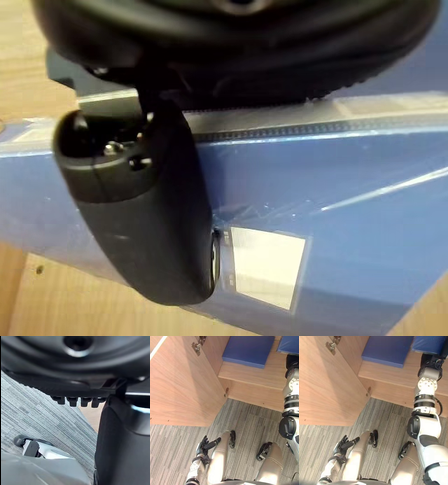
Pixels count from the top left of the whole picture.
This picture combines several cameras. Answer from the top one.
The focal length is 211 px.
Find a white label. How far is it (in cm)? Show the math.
Pixel: (267, 266)
Endpoints: (234, 262), (297, 274)
Size in pixels = sqrt((297 - 234)**2 + (274 - 262)**2) = 64 px
Physical size ~ 3.4 cm
Distance from the camera = focal length * physical size / size in pixels = 211 * 3.4 / 64 = 11.2 cm
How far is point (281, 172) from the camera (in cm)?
6.9
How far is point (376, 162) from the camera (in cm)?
6.2
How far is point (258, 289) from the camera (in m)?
0.13
